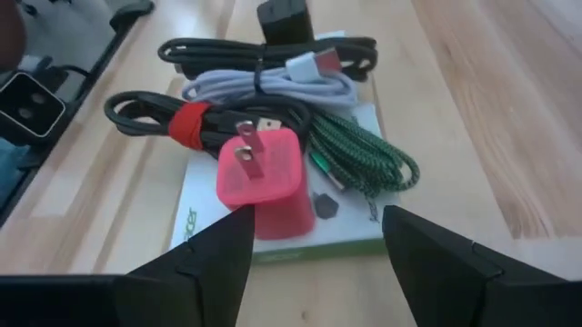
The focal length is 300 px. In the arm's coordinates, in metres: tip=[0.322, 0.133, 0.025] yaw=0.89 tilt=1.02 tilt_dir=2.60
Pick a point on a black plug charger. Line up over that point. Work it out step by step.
Black plug charger: at (284, 14)
Going straight down, the gripper lands at: (330, 246)
Error right in the picture ~ -0.016 m
Error up in the picture ~ 0.137 m
Picture right, in the arm's axes = (cos(yaw), sin(yaw)) = (cos(0.89), sin(0.89)) = (0.629, 0.777)
Picture up, in the arm's axes = (-sin(yaw), cos(yaw)) = (-0.777, 0.629)
Move = error right * picture right + error up * picture up = -0.016 * (0.629, 0.777) + 0.137 * (-0.777, 0.629) = (-0.117, 0.074) m
Goal = tip + move = (0.322, 0.133) + (-0.117, 0.074) = (0.205, 0.207) m
Distance to move = sqrt((-0.117)**2 + 0.074**2) = 0.138 m
Lined up already (within 0.02 m)? 0.138 >= 0.02, so no
